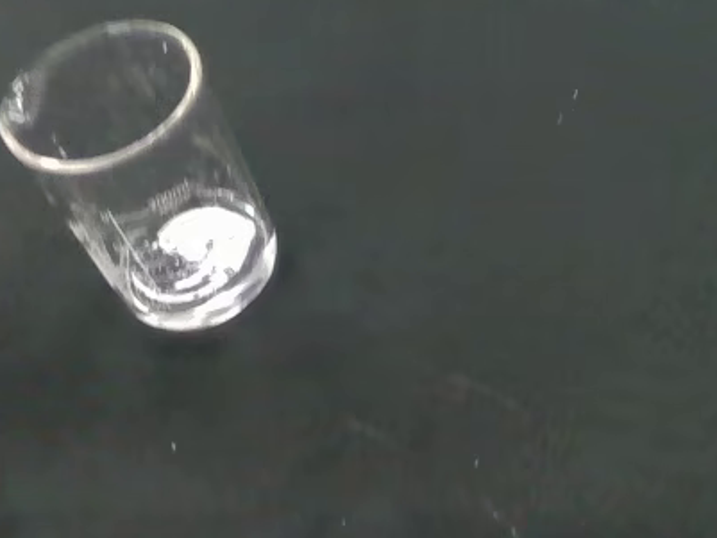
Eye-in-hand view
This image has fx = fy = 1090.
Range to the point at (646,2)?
about 45.7 centimetres
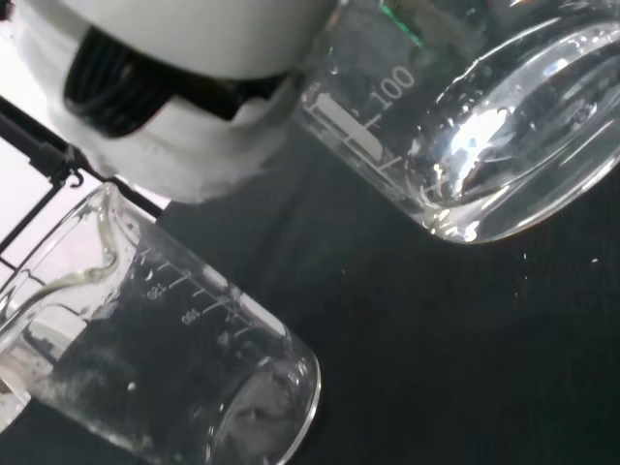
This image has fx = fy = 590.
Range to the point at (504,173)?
about 14.3 centimetres
